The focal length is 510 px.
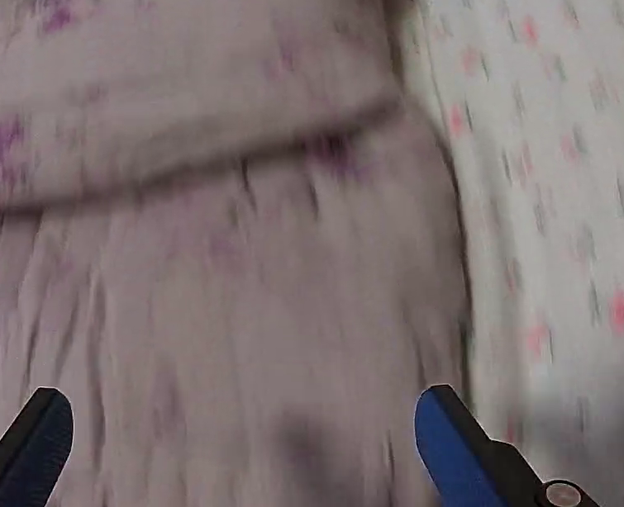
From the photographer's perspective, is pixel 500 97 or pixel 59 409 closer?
pixel 59 409

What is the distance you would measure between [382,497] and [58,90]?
261 mm

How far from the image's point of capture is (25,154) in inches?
9.62

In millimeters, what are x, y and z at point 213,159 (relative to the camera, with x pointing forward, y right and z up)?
(237, -46, 45)

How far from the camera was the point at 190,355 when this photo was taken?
0.20 meters

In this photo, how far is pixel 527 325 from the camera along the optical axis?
191mm

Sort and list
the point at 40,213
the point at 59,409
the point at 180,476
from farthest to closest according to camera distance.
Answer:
the point at 40,213 > the point at 180,476 > the point at 59,409

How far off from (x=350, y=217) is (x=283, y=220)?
0.03 metres

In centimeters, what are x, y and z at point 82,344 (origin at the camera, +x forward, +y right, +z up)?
(21.1, -10.3, -4.2)

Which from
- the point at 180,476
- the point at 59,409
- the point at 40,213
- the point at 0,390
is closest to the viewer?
the point at 59,409

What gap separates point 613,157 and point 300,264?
146 mm

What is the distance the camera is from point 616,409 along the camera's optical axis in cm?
15.9

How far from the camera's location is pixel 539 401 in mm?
176

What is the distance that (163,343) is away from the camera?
0.658ft

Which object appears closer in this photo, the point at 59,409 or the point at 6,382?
the point at 59,409

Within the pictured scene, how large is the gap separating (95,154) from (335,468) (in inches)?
7.33

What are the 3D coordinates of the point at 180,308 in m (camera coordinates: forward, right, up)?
(0.208, -0.055, -0.023)

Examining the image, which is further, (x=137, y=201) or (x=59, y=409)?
(x=137, y=201)

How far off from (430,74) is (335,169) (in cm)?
8.1

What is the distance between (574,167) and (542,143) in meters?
0.02

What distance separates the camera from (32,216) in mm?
267

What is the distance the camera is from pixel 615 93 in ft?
0.66

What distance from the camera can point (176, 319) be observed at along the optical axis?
20.5 cm
